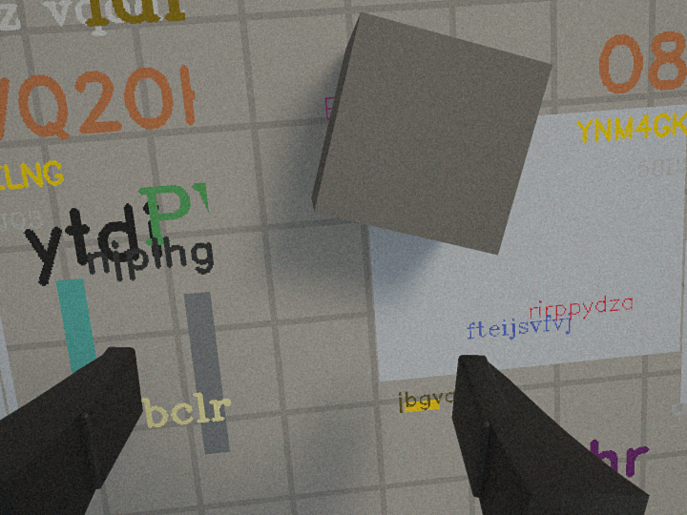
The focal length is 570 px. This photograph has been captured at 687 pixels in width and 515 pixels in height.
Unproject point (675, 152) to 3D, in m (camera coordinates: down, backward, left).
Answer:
(-0.034, -0.185, -0.108)

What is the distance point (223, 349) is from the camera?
18.6cm

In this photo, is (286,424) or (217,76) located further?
(286,424)

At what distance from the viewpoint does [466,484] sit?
201 millimetres

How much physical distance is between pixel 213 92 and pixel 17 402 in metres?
0.12

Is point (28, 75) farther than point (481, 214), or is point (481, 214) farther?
point (28, 75)

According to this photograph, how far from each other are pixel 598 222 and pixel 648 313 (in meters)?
0.04

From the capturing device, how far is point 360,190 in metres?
0.13

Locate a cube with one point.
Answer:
[427,133]

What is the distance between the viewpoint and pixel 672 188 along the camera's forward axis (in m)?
0.19

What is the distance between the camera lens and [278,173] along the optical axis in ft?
0.58

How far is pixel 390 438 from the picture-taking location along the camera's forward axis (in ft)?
0.64

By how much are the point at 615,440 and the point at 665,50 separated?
133 millimetres

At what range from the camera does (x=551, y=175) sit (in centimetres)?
18.4

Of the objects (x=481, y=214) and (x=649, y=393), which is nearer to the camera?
(x=481, y=214)

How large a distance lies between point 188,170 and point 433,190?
81 mm

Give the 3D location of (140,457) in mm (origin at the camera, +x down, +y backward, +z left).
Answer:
(67, -191, 68)

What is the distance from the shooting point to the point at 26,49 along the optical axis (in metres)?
0.17
